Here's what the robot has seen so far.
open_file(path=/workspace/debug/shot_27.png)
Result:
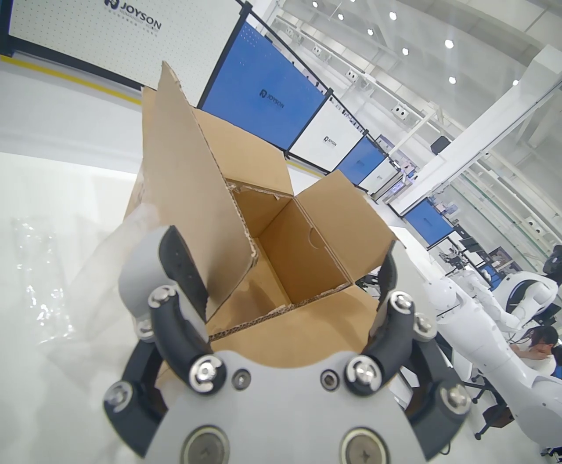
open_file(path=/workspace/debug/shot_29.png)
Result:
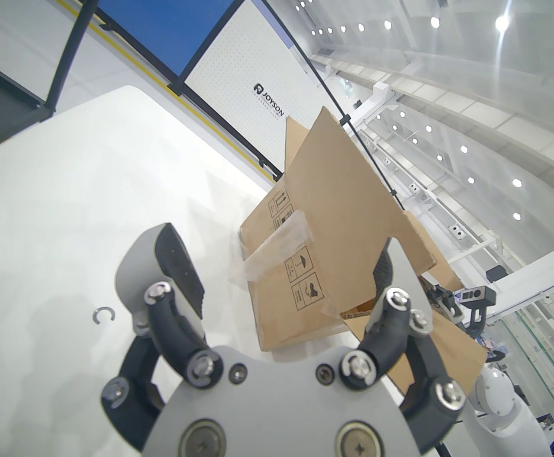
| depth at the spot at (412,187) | 24.0 feet |
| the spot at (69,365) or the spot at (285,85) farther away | The spot at (285,85) |
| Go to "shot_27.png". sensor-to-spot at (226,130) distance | 1.2 feet |
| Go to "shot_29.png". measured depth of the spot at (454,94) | 18.3 feet |
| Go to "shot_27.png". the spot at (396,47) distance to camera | 19.7 feet |
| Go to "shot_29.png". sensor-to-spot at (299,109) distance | 7.2 feet |
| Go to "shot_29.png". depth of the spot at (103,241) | 0.7 feet |
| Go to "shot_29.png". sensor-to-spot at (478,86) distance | 15.7 feet |
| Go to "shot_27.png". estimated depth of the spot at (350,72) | 21.4 feet |
